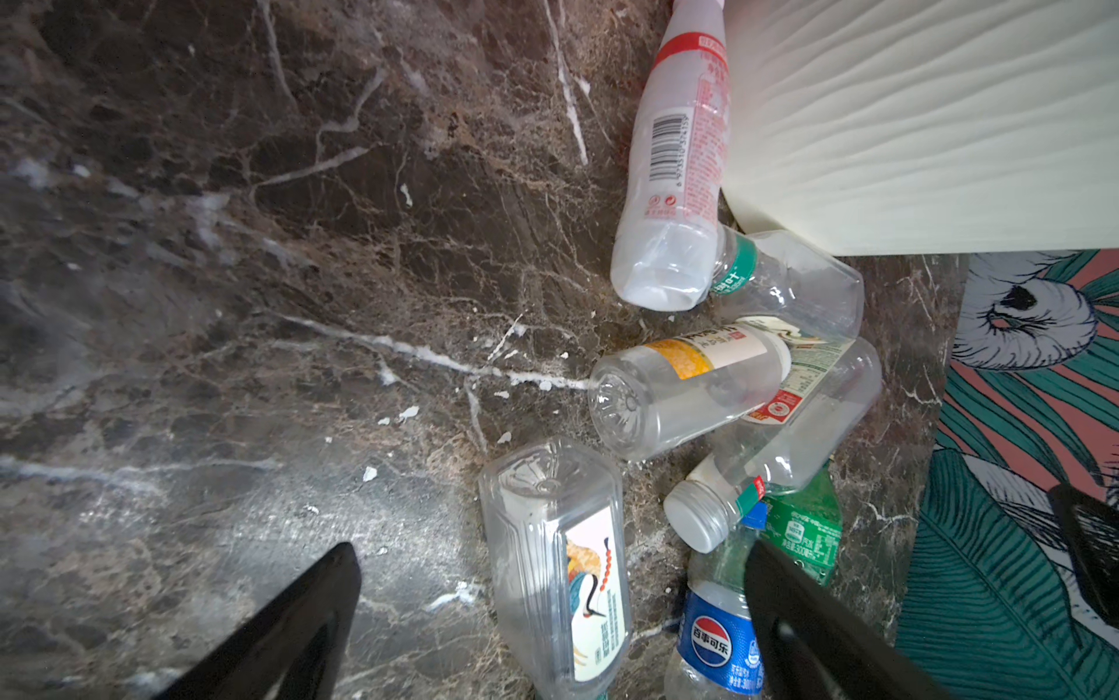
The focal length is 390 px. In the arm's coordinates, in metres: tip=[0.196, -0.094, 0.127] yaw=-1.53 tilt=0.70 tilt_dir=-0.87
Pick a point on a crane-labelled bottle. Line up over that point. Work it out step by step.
Crane-labelled bottle: at (558, 563)
Going straight down, the gripper lands at: (417, 436)
Error right in the image ≈ 0.040 m
Error up in the image ≈ -0.042 m
Image right, in the arm's axes = (cos(yaw), sin(yaw)) = (cos(-1.53), sin(-1.53)) = (0.041, -0.999)
Image up, in the arm's axes = (-sin(yaw), cos(yaw)) = (0.999, 0.041)
Move = error right * image right + error up * image up = 0.040 * (0.041, -0.999) + (-0.042) * (0.999, 0.041) = (-0.040, -0.042) m
Goal = tip + move = (0.196, -0.094) + (-0.040, -0.042) = (0.156, -0.136) m
Distance to move = sqrt((-0.040)^2 + (-0.042)^2) = 0.058 m
Lined up before the move (within 0.02 m)? 0.058 >= 0.02, so no
